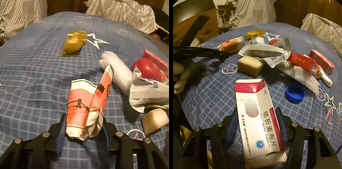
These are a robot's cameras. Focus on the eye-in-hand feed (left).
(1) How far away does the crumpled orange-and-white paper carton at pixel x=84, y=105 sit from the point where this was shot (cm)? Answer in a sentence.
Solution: The distance from the camera to the crumpled orange-and-white paper carton at pixel x=84, y=105 is 9.9 centimetres.
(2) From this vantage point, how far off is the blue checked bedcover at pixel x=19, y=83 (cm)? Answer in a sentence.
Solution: The blue checked bedcover at pixel x=19, y=83 is at a depth of 14.3 centimetres.
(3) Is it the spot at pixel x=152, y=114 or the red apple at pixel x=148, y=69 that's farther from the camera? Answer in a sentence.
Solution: In this photo, of the spot at pixel x=152, y=114 and the red apple at pixel x=148, y=69, the more distant one is the red apple at pixel x=148, y=69.
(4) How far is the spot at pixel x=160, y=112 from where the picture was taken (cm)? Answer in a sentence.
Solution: In this image, the depth of the spot at pixel x=160, y=112 is roughly 11.2 centimetres.
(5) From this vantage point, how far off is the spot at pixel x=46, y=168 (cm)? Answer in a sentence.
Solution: Measured from the camera, the spot at pixel x=46, y=168 is 3.7 centimetres away.
